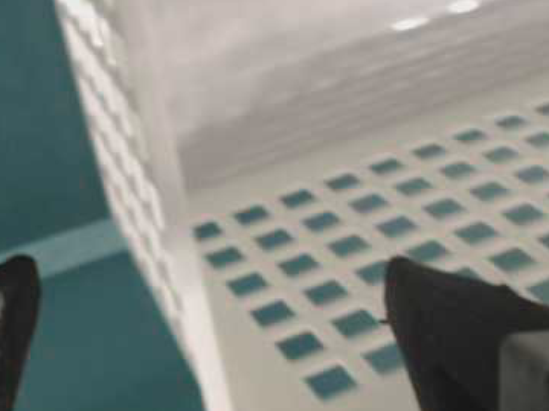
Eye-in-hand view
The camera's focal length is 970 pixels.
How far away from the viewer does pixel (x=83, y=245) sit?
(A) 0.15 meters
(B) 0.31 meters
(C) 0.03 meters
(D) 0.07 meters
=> (B) 0.31 meters
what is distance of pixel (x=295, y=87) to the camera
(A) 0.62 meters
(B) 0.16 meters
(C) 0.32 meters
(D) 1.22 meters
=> (C) 0.32 meters
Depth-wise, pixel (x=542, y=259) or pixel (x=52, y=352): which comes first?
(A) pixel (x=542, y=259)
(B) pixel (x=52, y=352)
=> (A) pixel (x=542, y=259)
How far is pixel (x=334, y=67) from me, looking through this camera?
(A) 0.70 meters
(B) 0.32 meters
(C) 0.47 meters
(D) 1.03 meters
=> (B) 0.32 meters
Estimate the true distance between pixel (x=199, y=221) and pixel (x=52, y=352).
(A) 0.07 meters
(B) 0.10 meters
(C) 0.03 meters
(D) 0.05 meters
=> (A) 0.07 meters
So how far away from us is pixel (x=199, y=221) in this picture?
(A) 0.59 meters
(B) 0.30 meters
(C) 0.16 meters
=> (B) 0.30 meters
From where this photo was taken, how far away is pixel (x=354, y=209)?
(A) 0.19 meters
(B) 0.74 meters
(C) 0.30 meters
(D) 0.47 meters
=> (C) 0.30 meters
